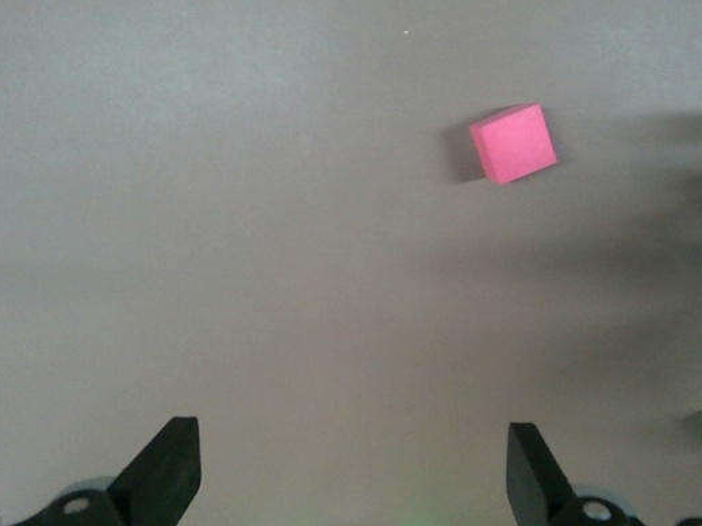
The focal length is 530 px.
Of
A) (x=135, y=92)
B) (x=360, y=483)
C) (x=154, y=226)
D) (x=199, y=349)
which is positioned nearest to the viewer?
(x=135, y=92)

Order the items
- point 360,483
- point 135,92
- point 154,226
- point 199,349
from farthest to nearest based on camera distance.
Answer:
point 360,483
point 199,349
point 154,226
point 135,92

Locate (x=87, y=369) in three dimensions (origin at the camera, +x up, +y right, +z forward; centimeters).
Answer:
(-12.7, -31.4, 64.7)

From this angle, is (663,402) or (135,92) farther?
(663,402)

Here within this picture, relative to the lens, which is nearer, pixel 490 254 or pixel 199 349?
pixel 490 254

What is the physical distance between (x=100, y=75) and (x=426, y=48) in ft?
1.10

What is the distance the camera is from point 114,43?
0.54 metres

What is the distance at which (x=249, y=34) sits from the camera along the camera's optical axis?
1.732 feet

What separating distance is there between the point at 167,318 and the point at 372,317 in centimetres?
23.8

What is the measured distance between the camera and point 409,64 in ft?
1.73

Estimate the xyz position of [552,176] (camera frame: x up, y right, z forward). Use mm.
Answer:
(94, 218, 552)

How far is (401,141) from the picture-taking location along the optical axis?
54.9 centimetres

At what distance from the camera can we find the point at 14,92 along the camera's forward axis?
0.56 meters

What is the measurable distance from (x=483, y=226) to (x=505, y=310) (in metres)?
0.10

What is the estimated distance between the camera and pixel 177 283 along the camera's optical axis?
0.61 metres

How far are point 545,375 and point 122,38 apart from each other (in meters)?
0.59

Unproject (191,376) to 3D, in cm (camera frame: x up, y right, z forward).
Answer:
(-13.6, -19.0, 64.3)

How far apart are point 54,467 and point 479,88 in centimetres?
68.9

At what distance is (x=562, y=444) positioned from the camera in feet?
2.12

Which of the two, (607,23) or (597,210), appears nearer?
(607,23)

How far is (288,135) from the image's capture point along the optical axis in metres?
0.56

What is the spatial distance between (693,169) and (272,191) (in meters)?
0.46

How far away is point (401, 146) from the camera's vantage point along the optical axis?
0.55 m
